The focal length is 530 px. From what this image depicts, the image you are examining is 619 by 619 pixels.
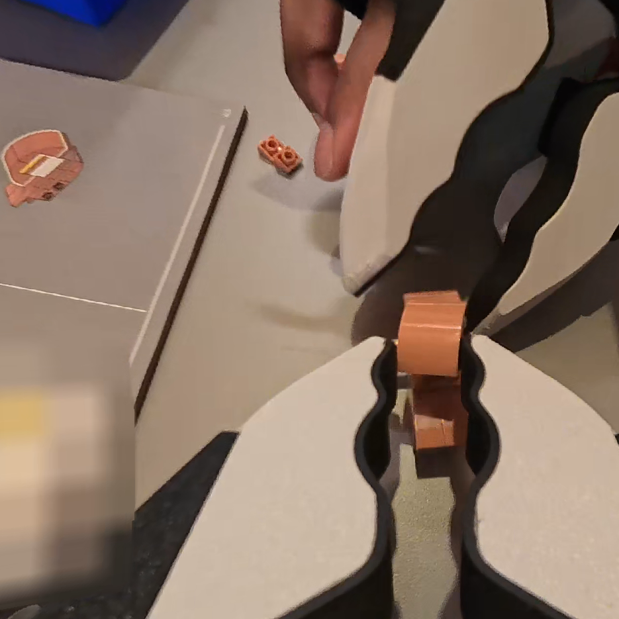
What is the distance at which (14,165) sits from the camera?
0.766ft

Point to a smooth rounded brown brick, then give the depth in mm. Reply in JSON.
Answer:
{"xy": [429, 337], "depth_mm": 131}

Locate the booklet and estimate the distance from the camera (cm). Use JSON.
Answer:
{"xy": [0, 199], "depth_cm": 22.7}

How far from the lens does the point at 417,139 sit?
0.446 feet

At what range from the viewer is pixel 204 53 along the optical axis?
10.08 inches

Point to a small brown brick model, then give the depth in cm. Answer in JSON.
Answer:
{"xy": [436, 423], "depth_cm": 14.6}

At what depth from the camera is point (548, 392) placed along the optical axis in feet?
0.31

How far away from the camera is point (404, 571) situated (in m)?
0.15

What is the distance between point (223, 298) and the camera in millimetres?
200

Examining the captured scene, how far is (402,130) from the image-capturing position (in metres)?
0.14
